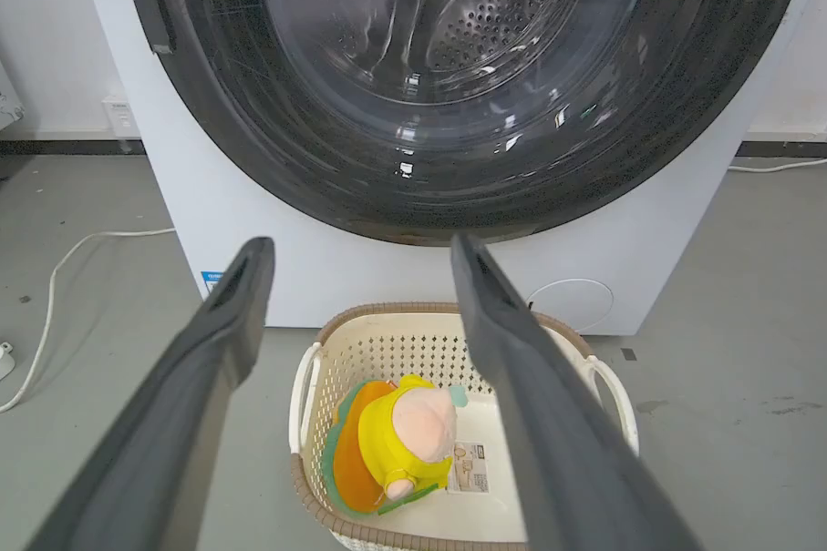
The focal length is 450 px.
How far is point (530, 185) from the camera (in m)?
0.42
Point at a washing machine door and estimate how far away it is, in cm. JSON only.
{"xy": [451, 71], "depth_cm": 43.3}
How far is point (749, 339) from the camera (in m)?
0.63
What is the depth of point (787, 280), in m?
0.71
